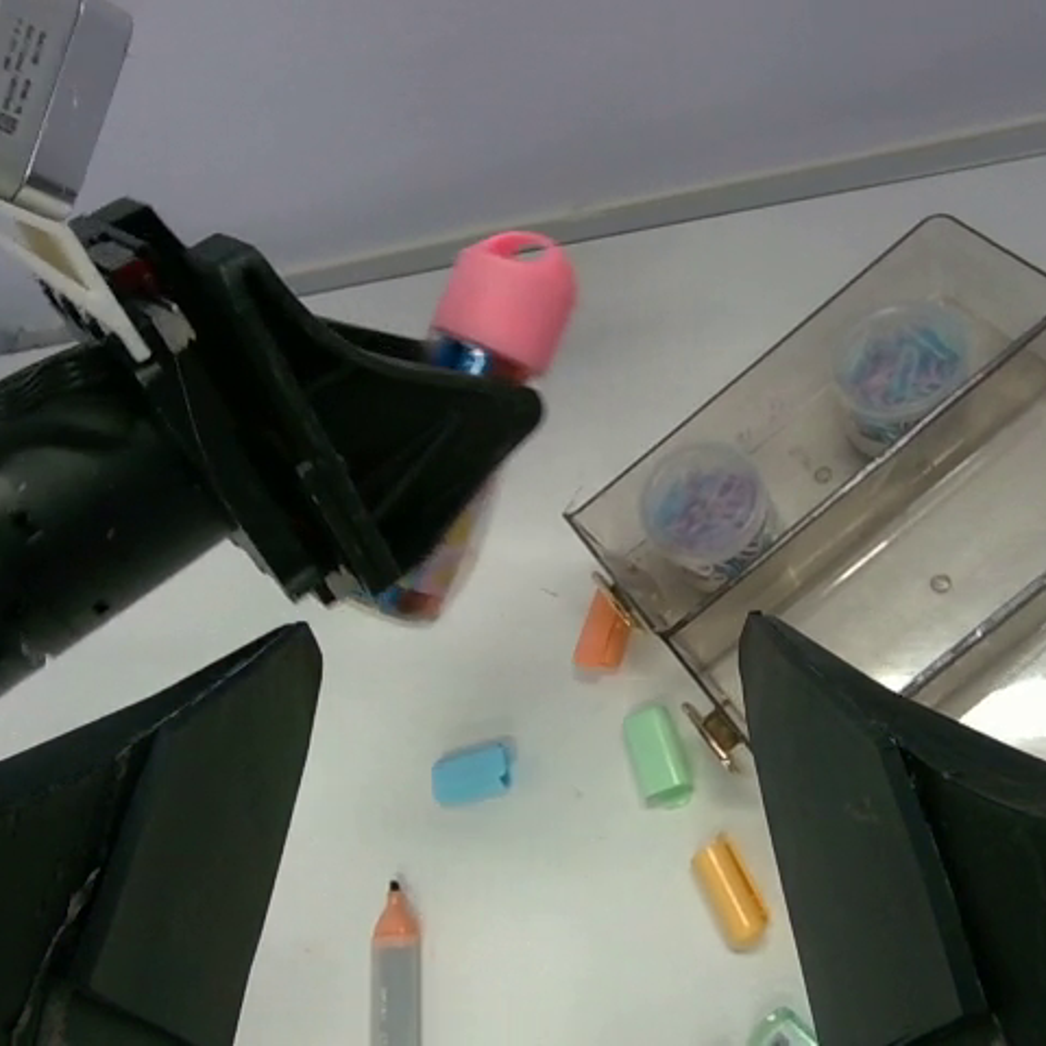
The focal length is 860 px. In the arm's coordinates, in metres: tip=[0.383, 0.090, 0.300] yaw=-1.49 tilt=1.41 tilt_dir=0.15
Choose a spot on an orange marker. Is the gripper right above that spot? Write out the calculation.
Orange marker: pixel (395, 1003)
Where the gripper would land: (806, 865)
Error right in the picture: about -0.201 m
Error up in the picture: about -0.050 m
Picture right, in the arm's axes = (cos(yaw), sin(yaw)) = (cos(-1.49), sin(-1.49)) = (0.081, -0.997)
Picture up, in the arm's axes = (-sin(yaw), cos(yaw)) = (0.997, 0.081)
Move = error right * picture right + error up * picture up = -0.201 * (0.081, -0.997) + (-0.050) * (0.997, 0.081) = (-0.066, 0.196) m
Target = tip + move = (0.383, 0.090) + (-0.066, 0.196) = (0.317, 0.286) m
Length of the move = sqrt((-0.066)^2 + 0.196^2) = 0.207 m
Lined up (within 0.02 m)? 0.207 >= 0.02, so no
